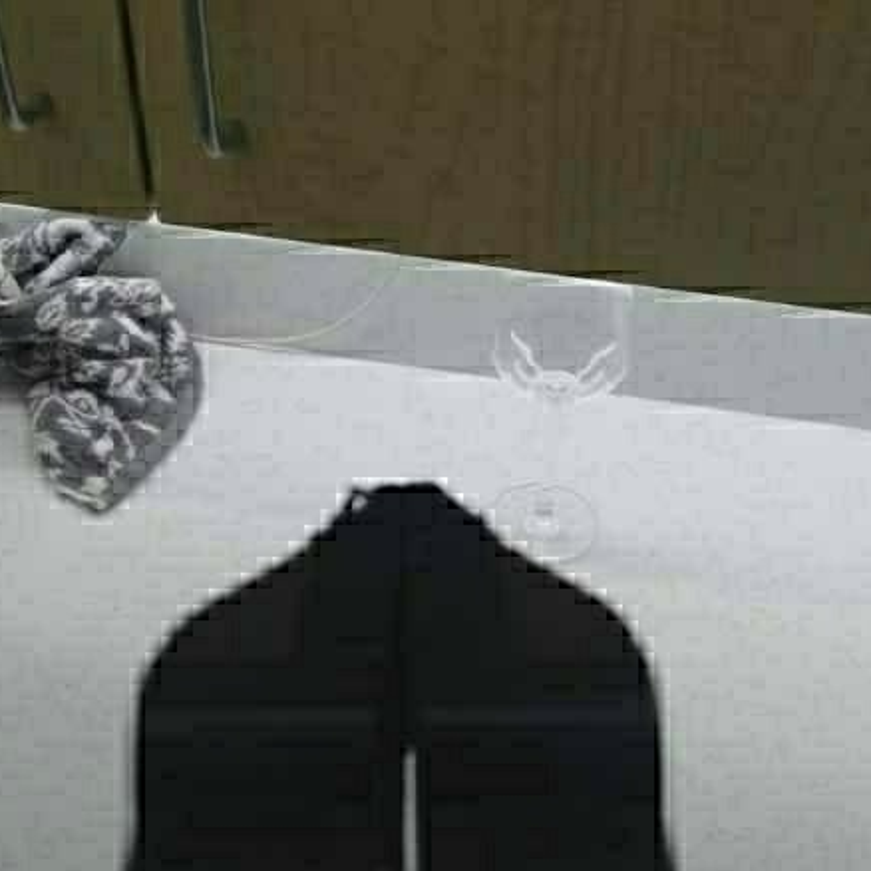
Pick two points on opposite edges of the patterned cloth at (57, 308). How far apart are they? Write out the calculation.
Real size ≈ 17.9 cm
Edges: (3, 224), (157, 462)
Apparent size = √((157 − 3)² + (462 − 224)²) = 283 px
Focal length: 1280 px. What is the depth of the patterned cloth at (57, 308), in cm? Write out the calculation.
Distance from the camera = focal length × real size / apparent size = 1280 × 17.9 / 283 = 81.0 cm
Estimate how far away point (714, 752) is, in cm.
67.8
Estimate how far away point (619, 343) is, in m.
0.82
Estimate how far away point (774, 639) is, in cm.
73.6
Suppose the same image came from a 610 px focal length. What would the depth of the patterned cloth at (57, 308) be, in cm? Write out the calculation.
Distance from the camera = focal length × real size / apparent size = 610 × 17.9 / 283 = 38.6 cm
